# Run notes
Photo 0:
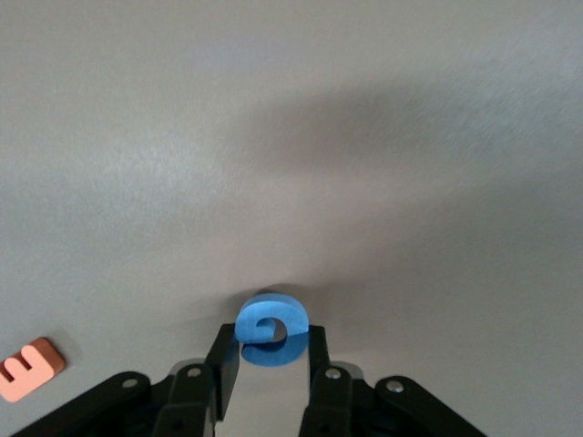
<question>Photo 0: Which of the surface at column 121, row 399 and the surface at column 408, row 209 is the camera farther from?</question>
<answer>the surface at column 408, row 209</answer>
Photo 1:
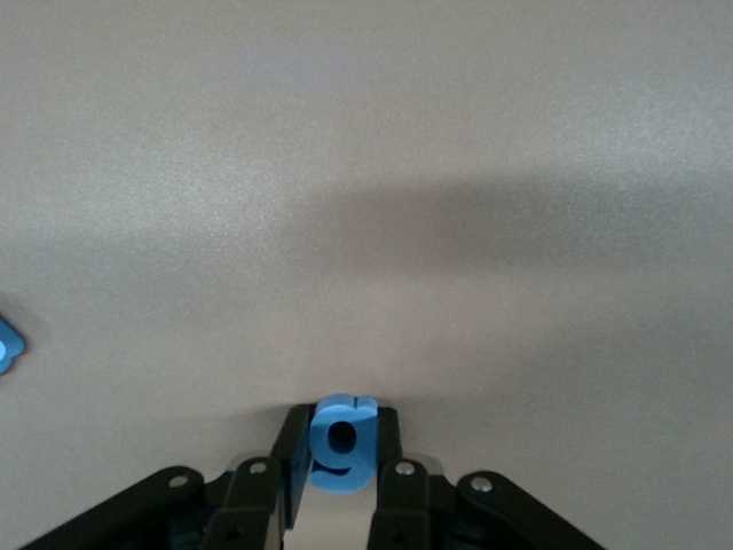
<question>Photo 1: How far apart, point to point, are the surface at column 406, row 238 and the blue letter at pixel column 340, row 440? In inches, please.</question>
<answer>3 inches</answer>
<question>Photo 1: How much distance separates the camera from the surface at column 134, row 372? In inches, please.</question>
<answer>6 inches</answer>
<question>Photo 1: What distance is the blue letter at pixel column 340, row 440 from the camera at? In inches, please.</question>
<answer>6 inches</answer>
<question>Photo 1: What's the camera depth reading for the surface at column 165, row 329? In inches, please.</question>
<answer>6 inches</answer>
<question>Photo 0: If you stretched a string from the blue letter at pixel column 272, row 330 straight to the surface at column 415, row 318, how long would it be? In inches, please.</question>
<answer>3 inches</answer>
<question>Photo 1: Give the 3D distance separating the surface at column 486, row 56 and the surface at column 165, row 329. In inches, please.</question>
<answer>5 inches</answer>
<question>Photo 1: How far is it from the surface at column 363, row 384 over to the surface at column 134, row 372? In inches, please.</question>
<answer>3 inches</answer>
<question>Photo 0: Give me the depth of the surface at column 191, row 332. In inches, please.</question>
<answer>7 inches</answer>
